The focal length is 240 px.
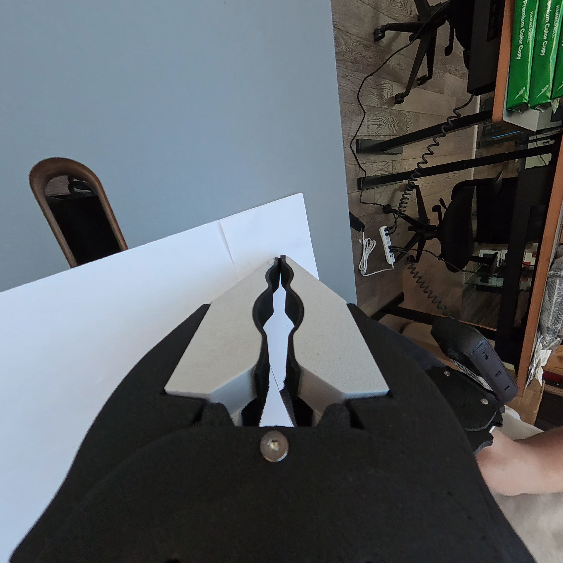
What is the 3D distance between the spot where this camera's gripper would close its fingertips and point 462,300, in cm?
394.6

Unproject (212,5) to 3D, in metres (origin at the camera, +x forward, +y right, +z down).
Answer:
(0.109, -0.032, -0.128)

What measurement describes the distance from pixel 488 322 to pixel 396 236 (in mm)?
2734

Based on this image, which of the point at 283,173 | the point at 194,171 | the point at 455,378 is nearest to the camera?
the point at 194,171

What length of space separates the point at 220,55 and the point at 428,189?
2665 millimetres

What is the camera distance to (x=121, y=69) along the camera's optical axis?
0.305 feet

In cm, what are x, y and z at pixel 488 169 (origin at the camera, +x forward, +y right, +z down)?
(309.5, 271.1, -147.3)

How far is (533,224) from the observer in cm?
102.1

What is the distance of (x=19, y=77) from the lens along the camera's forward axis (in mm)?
77

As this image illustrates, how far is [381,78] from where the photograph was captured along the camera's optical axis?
153.7 centimetres

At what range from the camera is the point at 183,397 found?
64mm

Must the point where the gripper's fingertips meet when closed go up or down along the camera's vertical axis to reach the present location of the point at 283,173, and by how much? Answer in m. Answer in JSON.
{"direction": "up", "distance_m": 0.053}

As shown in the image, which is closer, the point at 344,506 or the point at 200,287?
the point at 344,506

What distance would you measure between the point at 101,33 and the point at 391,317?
2339 mm

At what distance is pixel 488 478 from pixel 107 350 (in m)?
0.354

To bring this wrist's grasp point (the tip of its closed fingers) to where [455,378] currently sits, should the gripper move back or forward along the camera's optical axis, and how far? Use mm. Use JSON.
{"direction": "forward", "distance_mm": 106}

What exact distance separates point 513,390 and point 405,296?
2188 mm

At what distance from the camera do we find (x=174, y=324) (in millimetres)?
120

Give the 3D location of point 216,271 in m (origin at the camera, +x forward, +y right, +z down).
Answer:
(0.130, -0.036, -0.005)

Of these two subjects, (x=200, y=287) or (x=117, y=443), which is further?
(x=200, y=287)

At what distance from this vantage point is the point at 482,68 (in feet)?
3.043

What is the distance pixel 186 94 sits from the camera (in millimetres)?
108

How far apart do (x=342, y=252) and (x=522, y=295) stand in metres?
1.473

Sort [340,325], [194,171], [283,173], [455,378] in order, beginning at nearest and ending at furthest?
[340,325] → [194,171] → [283,173] → [455,378]

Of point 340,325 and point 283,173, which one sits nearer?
point 340,325

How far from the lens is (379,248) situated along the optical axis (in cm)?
183.9

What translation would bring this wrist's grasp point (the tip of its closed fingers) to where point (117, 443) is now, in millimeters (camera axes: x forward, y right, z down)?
(-99, -37, 52)
